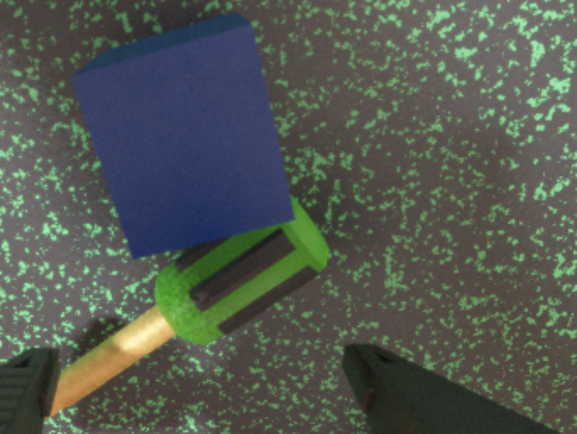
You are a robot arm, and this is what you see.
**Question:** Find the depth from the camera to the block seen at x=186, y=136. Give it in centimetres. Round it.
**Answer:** 10 centimetres

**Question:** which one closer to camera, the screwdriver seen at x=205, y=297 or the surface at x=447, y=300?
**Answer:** the screwdriver seen at x=205, y=297

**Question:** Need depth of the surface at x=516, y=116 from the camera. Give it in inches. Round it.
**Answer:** 6 inches

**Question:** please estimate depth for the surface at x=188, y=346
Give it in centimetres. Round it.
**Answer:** 17 centimetres

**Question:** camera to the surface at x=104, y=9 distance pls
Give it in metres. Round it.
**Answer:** 0.13 metres

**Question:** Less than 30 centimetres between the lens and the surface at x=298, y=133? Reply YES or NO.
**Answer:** YES

